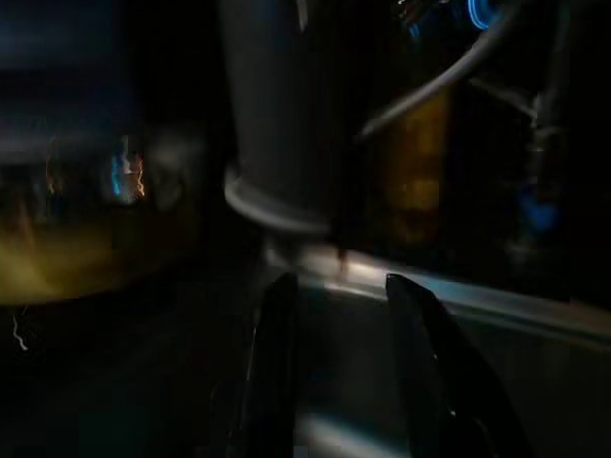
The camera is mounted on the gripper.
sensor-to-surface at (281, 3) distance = 34.1 centimeters
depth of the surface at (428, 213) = 42.2 centimeters
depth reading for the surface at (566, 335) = 31.9 centimeters
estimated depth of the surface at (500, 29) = 23.9 centimeters
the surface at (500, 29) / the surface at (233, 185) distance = 28.0 centimeters
